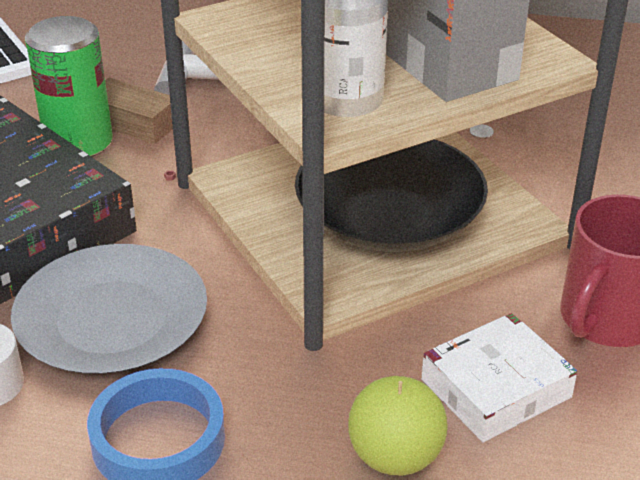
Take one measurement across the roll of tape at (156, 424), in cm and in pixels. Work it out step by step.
True size ≈ 9.4 cm
Opposite edges: (87, 424), (223, 424)
Apparent size = 223 - 87 = 136 px
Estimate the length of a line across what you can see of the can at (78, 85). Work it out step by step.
True size ≈ 6.2 cm
Opposite edges: (35, 92), (104, 82)
Apparent size = √((104 - 35)² + (92 - 82)²) = 70 px
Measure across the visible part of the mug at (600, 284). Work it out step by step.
True size ≈ 11.4 cm
Opposite edges: (600, 196), (600, 343)
Apparent size = 343 - 196 = 147 px
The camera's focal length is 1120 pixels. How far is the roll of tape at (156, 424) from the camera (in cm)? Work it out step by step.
Depth = focal length × true size / apparent size = 1120 × 9.4 / 136 = 77.4 cm
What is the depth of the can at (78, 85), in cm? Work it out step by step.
Depth = focal length × true size / apparent size = 1120 × 6.2 / 70 = 99.2 cm
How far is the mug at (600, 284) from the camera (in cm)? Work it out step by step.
Depth = focal length × true size / apparent size = 1120 × 11.4 / 147 = 86.9 cm
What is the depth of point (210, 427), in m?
0.768
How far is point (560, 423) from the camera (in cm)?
80.3
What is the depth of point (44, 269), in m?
0.912
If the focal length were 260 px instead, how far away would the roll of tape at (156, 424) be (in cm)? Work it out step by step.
Depth = focal length × true size / apparent size = 260 × 9.4 / 136 = 18.0 cm
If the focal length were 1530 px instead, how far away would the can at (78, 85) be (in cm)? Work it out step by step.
Depth = focal length × true size / apparent size = 1530 × 6.2 / 70 = 135.5 cm
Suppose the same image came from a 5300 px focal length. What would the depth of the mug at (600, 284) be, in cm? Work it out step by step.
Depth = focal length × true size / apparent size = 5300 × 11.4 / 147 = 411.0 cm
